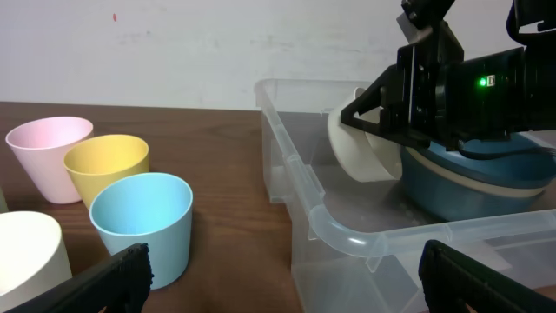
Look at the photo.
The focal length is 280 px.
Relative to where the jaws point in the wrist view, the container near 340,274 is 8.3 cm down.
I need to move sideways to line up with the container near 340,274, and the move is 4.2 cm right.
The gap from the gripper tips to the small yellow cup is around 29.3 cm.
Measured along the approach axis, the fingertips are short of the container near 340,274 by 6.6 cm.
